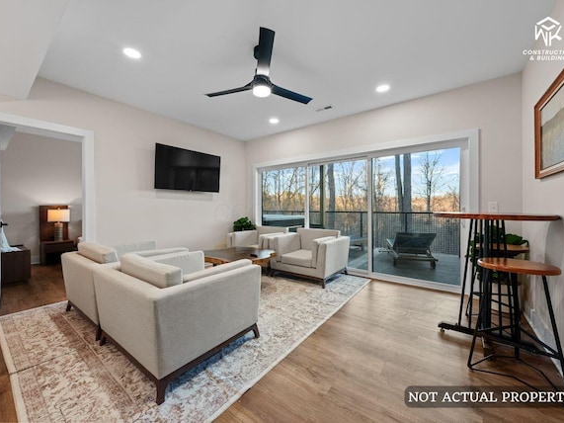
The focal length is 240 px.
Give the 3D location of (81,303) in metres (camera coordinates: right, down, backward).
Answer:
(-1.94, 0.89, -2.29)

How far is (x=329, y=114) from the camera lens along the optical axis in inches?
161

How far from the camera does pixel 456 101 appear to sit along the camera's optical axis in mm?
3262

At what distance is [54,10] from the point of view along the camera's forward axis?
1568 mm

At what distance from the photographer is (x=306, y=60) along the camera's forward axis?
8.56 ft

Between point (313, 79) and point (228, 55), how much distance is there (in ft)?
3.51

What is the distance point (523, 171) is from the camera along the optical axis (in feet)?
9.34

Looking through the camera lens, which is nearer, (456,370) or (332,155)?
(456,370)

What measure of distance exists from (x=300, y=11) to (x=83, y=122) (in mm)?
3073

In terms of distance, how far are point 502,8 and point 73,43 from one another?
3.73 meters

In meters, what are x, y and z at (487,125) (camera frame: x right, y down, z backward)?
(2.54, -1.07, -3.08)

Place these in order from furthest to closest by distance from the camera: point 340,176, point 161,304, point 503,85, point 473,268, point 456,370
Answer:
point 340,176 > point 503,85 > point 473,268 > point 456,370 > point 161,304

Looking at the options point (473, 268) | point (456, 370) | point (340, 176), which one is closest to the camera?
point (456, 370)

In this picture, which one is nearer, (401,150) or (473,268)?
(473,268)

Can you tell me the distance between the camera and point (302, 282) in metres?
3.75

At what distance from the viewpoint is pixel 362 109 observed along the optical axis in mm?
3909

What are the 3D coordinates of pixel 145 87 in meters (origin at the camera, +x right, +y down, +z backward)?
(-1.78, -1.62, -3.11)

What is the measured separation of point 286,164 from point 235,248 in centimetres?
209

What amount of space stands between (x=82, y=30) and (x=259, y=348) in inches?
123

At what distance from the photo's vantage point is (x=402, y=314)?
2.68 m

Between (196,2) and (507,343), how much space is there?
345 centimetres

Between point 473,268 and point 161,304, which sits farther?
point 473,268

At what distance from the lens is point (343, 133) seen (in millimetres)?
4239
